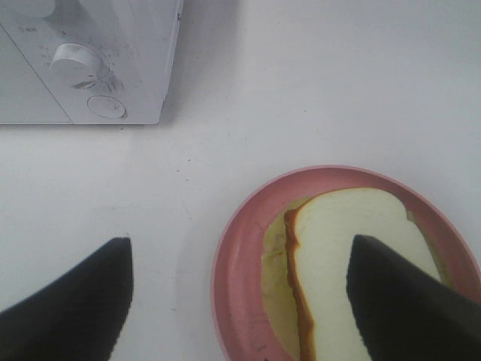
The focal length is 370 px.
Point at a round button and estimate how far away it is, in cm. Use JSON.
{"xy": [104, 105], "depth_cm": 37.0}
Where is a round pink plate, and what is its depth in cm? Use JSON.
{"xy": [248, 338], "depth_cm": 30.3}
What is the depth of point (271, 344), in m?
0.30
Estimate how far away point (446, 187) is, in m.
0.36
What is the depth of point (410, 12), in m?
0.49
